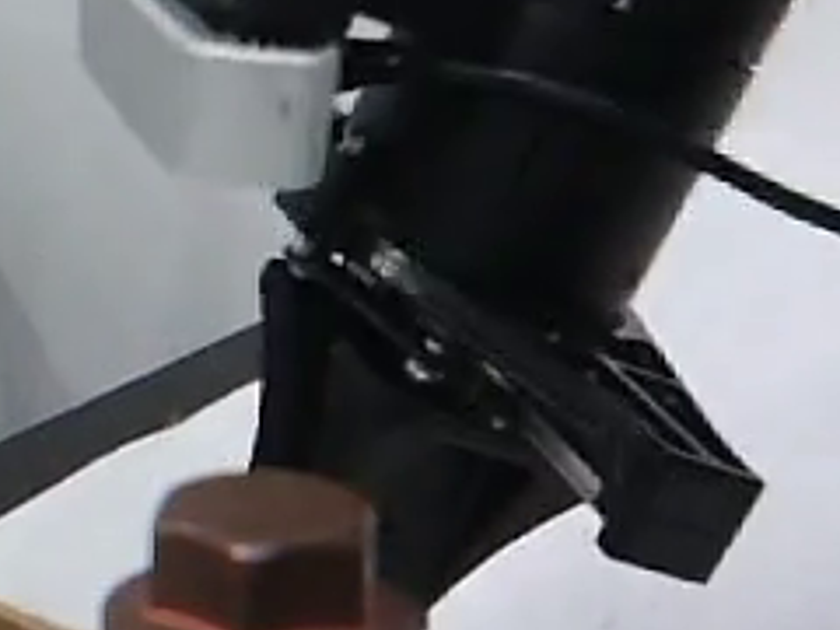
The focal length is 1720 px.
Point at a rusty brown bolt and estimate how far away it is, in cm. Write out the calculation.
Position in the image: (257, 596)
Edge pixels: (125, 584), (377, 574)
Size in the image = √((377 − 125)² + (584 − 574)²) = 252 px
Real size ≈ 1.6 cm
Distance = focal length × real size / size in the image = 1720 × 1.6 / 252 = 10.9 cm
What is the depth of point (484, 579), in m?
0.554
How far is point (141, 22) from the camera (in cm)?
26.4
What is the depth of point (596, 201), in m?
0.290
